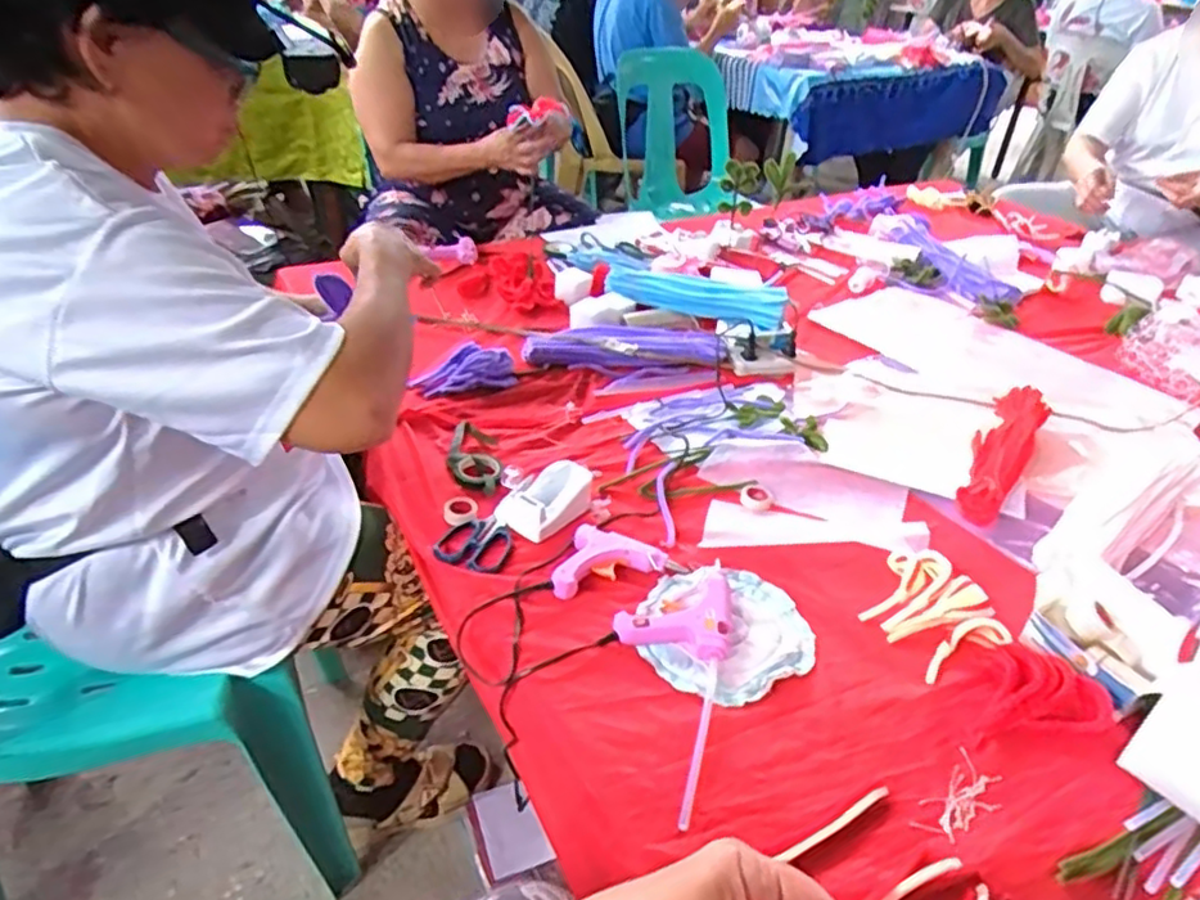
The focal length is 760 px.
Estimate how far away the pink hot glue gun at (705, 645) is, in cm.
69.3
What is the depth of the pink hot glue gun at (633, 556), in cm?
78.9
